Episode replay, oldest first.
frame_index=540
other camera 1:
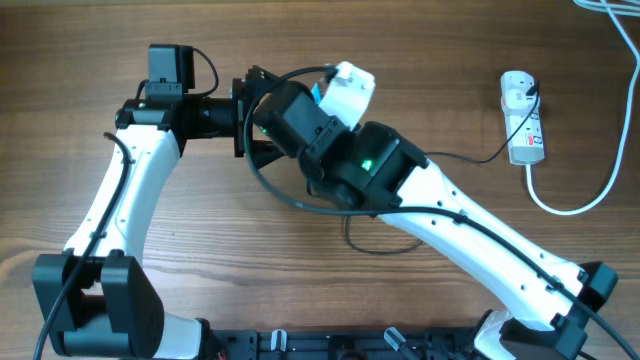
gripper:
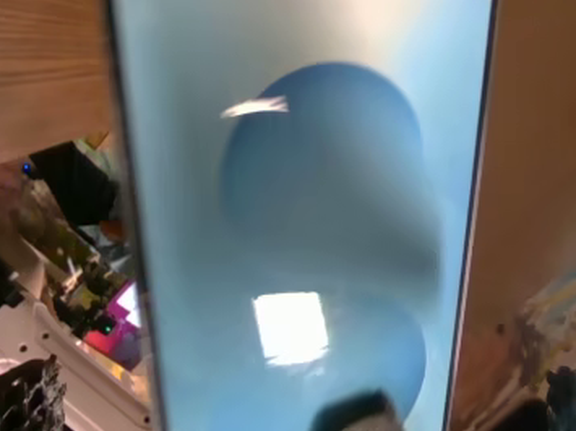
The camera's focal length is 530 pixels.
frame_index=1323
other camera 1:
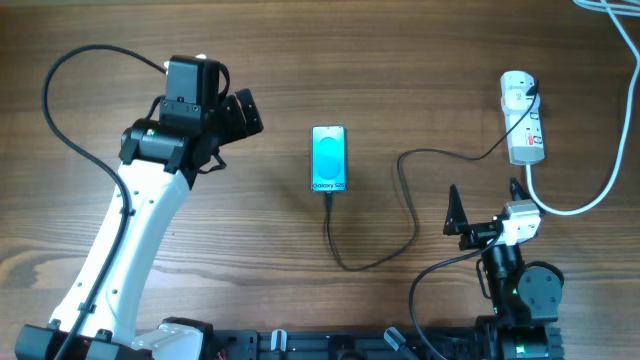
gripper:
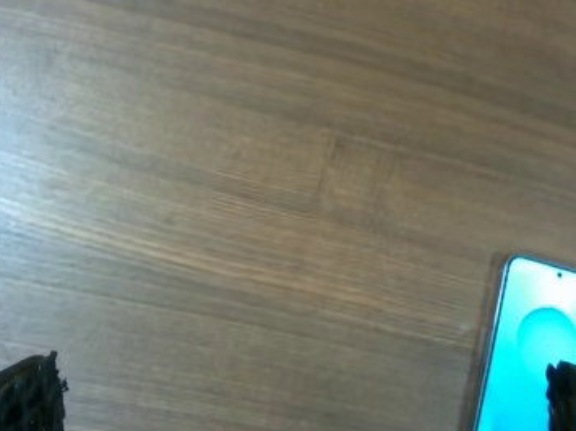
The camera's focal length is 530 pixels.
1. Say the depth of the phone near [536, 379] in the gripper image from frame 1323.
30.7 centimeters
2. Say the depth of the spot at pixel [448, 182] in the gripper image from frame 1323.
32.1 centimeters
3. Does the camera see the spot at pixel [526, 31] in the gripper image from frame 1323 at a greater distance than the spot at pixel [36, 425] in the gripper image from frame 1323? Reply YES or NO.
YES
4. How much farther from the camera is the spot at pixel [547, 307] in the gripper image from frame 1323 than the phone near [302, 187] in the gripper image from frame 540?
21.8 centimeters
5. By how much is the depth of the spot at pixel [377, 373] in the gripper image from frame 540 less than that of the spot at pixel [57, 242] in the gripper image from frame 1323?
17.3 centimeters
